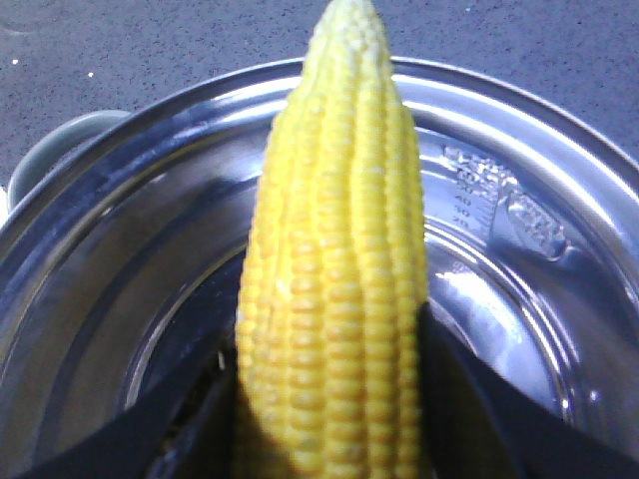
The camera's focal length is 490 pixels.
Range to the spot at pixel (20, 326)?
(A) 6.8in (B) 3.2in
(A)

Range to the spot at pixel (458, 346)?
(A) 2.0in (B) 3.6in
(B)

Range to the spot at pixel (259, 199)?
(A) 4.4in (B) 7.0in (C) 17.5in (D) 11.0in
(A)

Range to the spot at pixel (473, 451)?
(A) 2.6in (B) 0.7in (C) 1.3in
(A)

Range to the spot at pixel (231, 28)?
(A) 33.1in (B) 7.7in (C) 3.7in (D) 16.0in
(D)

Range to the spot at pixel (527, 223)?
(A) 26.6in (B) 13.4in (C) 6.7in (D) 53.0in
(C)

